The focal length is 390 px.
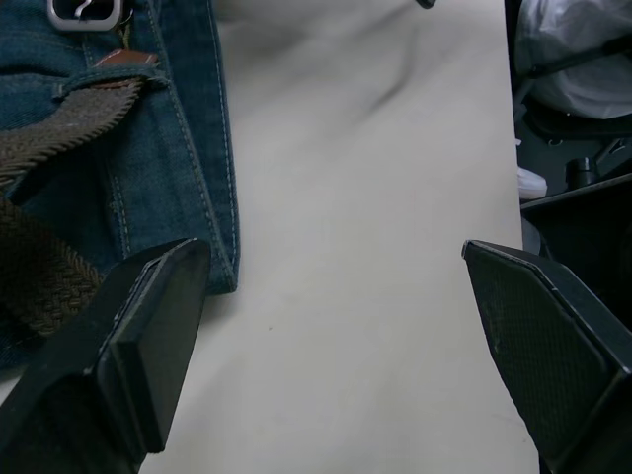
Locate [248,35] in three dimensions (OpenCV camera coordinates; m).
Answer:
(-0.044, -0.136, 0.266)

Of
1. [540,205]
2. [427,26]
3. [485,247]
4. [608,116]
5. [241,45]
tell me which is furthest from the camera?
[608,116]

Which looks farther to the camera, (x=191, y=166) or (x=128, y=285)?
(x=191, y=166)

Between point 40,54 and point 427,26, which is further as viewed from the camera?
point 427,26

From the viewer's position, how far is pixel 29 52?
0.621ft

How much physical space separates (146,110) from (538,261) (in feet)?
0.595

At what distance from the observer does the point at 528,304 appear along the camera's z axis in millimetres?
73

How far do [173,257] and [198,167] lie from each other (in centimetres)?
11.3

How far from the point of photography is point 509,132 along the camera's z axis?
11.93 inches

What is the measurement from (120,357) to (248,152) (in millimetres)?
178

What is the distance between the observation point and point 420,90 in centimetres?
29.1

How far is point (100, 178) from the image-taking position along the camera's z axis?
0.173 meters

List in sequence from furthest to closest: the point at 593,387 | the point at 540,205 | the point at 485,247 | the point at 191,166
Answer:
the point at 540,205 → the point at 191,166 → the point at 485,247 → the point at 593,387

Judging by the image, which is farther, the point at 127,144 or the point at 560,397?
the point at 127,144

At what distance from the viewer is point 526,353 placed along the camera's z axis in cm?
7.4

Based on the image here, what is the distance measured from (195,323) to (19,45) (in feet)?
0.622

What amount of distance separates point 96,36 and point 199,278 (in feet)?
0.610

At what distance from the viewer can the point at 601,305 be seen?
64 mm

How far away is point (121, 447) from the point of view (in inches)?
2.38

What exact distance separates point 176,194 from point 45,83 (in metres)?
0.084

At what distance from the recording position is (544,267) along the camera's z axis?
0.074 m

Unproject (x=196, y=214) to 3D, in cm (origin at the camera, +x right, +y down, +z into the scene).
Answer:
(-5.2, -0.8, 17.3)

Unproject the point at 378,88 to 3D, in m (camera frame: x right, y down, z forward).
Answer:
(0.047, -0.104, 0.279)
